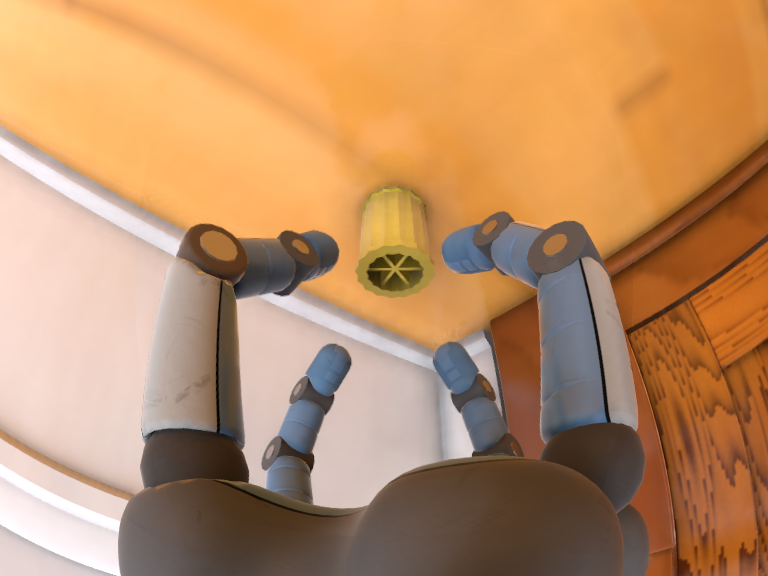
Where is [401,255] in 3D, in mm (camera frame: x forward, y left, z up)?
(192, -11, 20)

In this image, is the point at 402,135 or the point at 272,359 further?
the point at 272,359

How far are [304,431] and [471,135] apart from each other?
20.2 centimetres

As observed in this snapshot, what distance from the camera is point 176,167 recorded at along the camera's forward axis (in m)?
0.192

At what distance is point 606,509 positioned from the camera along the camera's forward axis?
0.083 ft

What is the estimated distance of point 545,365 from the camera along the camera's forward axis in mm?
65

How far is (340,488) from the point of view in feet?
0.765

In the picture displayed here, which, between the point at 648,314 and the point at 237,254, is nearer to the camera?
the point at 237,254

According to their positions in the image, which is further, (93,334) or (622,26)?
(93,334)

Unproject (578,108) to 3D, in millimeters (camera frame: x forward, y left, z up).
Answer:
(157, -128, 118)

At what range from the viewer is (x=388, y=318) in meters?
0.342

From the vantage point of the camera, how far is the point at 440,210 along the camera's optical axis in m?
0.231

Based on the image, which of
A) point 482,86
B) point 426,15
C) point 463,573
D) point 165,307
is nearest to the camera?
point 463,573

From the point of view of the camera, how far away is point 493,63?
0.143 metres

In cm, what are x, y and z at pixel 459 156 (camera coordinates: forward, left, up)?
(19.5, -5.0, 8.8)

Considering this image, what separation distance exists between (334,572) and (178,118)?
0.242 metres

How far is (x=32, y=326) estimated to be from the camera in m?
0.121

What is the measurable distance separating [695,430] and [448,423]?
0.882 ft

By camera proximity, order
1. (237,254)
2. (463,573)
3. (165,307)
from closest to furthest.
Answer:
(463,573) → (165,307) → (237,254)

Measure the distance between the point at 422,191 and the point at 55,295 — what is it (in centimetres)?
29.0

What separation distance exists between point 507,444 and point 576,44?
230 millimetres

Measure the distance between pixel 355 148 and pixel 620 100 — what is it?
0.618ft

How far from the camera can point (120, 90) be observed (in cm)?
13.5
